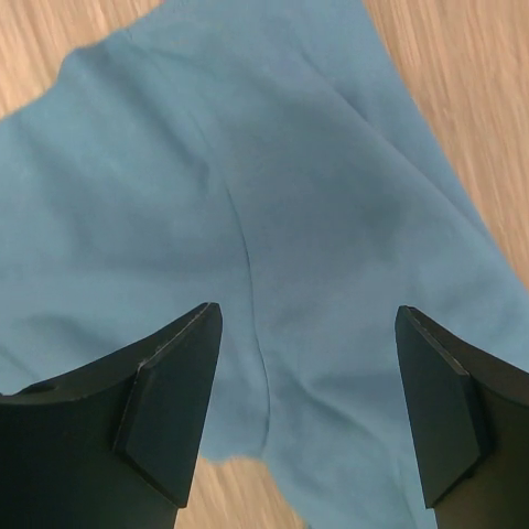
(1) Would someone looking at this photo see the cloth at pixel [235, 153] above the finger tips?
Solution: Yes.
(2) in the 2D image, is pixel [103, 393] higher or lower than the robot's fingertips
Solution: Lower.
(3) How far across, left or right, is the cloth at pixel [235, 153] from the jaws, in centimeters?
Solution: Left by 4.0 cm.
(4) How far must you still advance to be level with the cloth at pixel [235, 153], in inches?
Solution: Roughly 4.5 in.
